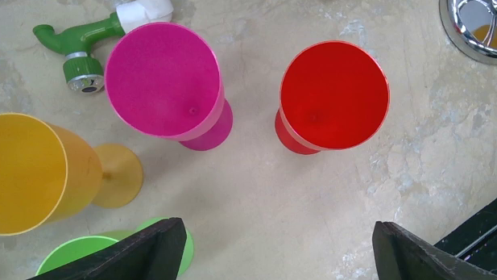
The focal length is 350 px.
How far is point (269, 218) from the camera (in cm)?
41.9
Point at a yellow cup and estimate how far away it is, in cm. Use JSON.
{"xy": [28, 174], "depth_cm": 29.8}
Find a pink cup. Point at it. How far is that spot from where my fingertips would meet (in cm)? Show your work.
Where the fingertips would meet: pixel (277, 227), depth ≈ 14.8 cm
Pink cup: pixel (163, 77), depth ≈ 30.7 cm
Forward = object depth - fingertip depth = 30.7 - 14.8 = 15.9 cm
Right of the fingertips ≈ -11.0 cm
Down from the fingertips ≈ -10.6 cm
Distance = sqrt(forward^2 + right^2 + down^2) = sqrt(15.9^2 + (-11.0)^2 + (-10.6)^2) = 22.0 cm
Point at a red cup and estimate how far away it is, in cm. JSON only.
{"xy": [334, 94], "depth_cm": 33.0}
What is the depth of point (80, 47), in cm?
37.7
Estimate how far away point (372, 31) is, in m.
0.436
